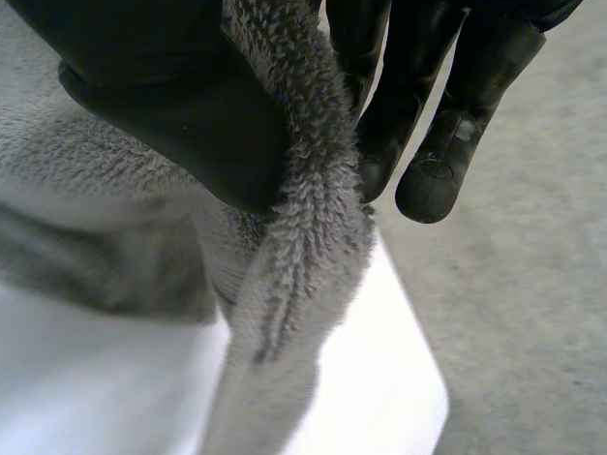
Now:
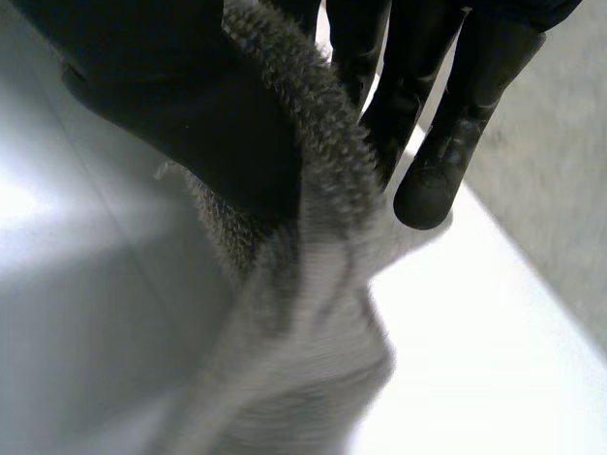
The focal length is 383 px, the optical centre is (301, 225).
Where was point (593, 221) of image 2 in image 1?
[443, 252]
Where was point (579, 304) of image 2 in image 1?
[422, 310]
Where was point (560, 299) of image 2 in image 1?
[411, 304]
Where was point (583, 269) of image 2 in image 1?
[429, 286]
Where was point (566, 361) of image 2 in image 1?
[390, 348]
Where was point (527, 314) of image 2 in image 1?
[372, 311]
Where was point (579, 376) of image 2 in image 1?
[396, 359]
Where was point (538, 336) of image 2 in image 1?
[374, 328]
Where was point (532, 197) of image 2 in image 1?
[408, 224]
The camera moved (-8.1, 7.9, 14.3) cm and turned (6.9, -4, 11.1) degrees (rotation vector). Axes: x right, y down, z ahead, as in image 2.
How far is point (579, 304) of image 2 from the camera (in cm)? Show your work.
Same point in image 1: (422, 310)
Lens distortion: small
Without the rotation = (422, 310) rotated by (-6.9, 4, -11.1) degrees = (476, 333)
Disparity in x = 476 - 579 = -103 px
Pixels from centre = 476 - 301 = 175 px
Depth = (focal length * move right - pixels from centre * move ahead) / disparity = (383 * (-8.1) - 175 * 14.3) / (-103) = (-3102.3 - 2502.5) / (-103) = -5604.8 / (-103) = 54.4 cm
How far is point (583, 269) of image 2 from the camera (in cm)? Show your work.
Same point in image 1: (429, 286)
Lens distortion: small
Without the rotation = (429, 286) rotated by (-6.9, 4, -11.1) degrees = (477, 306)
Disparity in x = 477 - 583 = -106 px
Pixels from centre = 477 - 301 = 176 px
Depth = (focal length * move right - pixels from centre * move ahead) / disparity = (383 * (-8.1) - 176 * 14.3) / (-106) = (-3102.3 - 2516.8) / (-106) = -5619.1 / (-106) = 53.0 cm
